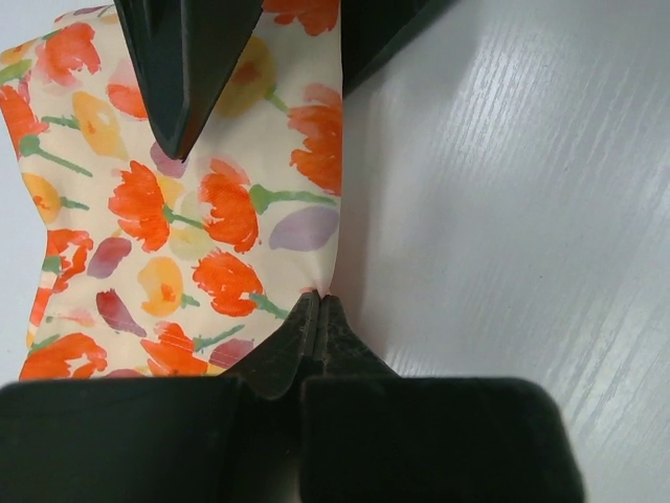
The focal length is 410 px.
For this image, determine the depth of the point at (168,311). Roughly is fine. Say it as you would aloud.

Nineteen centimetres

Of the point at (291,292) and the point at (61,369), which one is farther from the camera?

The point at (61,369)

What depth would a depth sensor at the camera report for the floral skirt at pixel (188,210)? Roughly is fine. Say it as you would aloud.

Eighteen centimetres

Tell me how far into the scene the point at (581,43) sits, measured from the camera. Roughly is fine. Say it as you would aloud.

Fourteen centimetres

how far away is the point at (572,63) from the camera in this shot
Roughly is fine. Say it as you would aloud.

Fourteen centimetres

Work out how far the point at (602,427) is from the camera's viewpoint. Roughly is fine. Say it as you would aloud.

Fifteen centimetres

